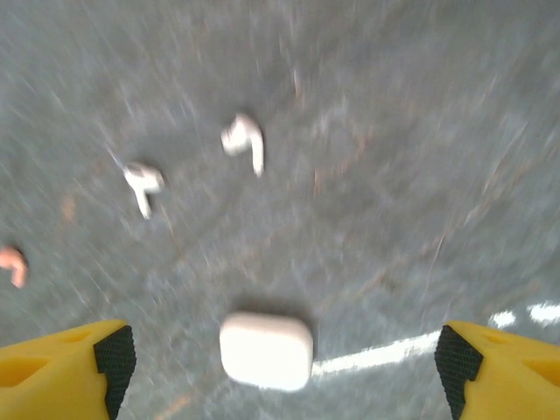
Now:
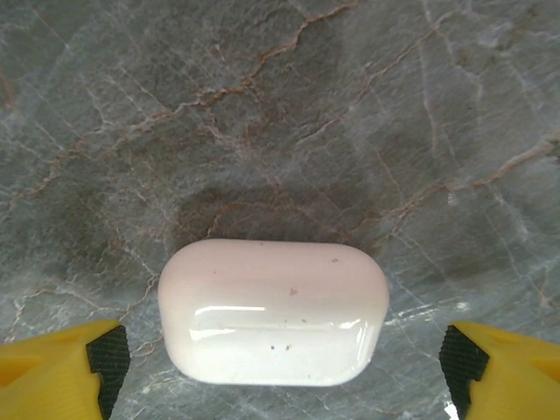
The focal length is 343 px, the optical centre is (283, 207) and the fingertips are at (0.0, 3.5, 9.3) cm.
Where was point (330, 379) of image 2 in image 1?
[289, 388]
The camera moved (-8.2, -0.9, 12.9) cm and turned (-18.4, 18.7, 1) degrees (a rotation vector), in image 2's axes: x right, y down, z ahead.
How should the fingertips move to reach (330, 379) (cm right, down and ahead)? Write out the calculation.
In image 1: (289, 388)
Lens distortion: small
Without the rotation = (289, 388) rotated by (18.4, -18.7, -1) degrees = (180, 269)
Disparity in x = 180 − 330 = -150 px
Pixels from centre = 180 − 283 = -103 px
Depth = (focal length × move right − pixels from centre × move ahead) / disparity = (343 × (-8.2) − (-103) × 12.9) / (-150) = (-2812.6 − (-1328.7)) / (-150) = -1483.9 / (-150) = 9.9 cm
Right of the camera = (x − centre x) × depth / focal length = (330 − 283) × 9.9 / 343 = 1.4 cm
Down from the camera = (y − centre y) × depth / focal length = (379 − 207) × 9.9 / 343 = 5.0 cm
From the fingertips = (right, down, depth) − fingertips = (1.4, 5.0, 9.9) − (0.0, 3.5, 9.3) = (1.4, 1.5, 0.6) cm
Between the fingers? maybe
